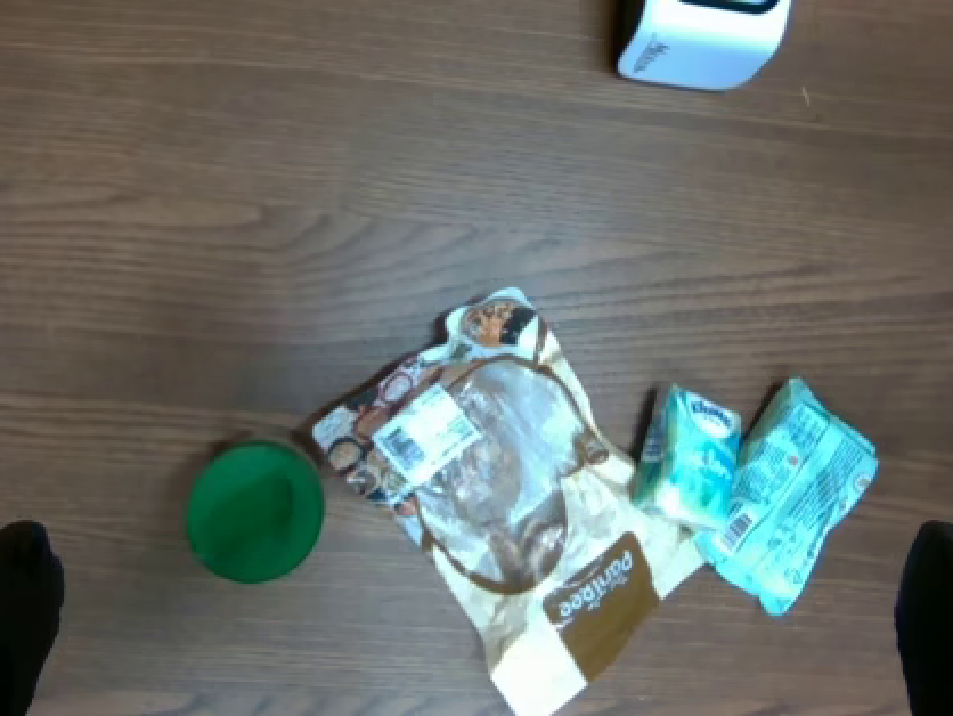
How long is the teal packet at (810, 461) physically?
5 inches
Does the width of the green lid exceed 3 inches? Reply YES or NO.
NO
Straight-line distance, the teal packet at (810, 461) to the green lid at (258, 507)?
13 inches
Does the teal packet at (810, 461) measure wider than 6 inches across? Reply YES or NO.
NO
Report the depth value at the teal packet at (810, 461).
18 inches
